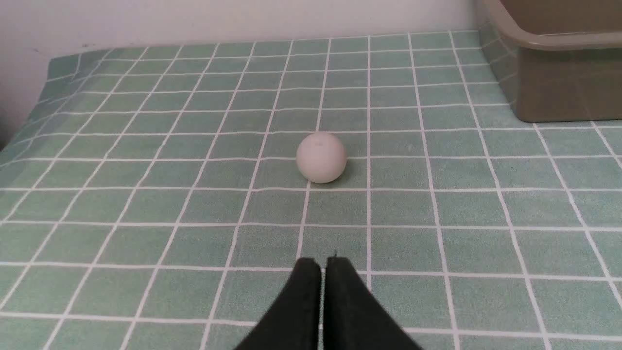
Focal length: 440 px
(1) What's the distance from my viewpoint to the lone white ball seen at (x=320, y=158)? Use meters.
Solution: around 0.403 meters
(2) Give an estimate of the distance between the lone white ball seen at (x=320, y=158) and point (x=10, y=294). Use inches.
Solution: around 11.2 inches
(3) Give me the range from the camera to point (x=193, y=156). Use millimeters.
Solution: around 486 millimeters
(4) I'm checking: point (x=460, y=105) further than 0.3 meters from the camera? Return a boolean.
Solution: true
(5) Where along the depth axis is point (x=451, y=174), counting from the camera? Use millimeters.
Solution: around 425 millimeters
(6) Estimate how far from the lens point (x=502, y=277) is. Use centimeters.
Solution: around 33.8 centimeters
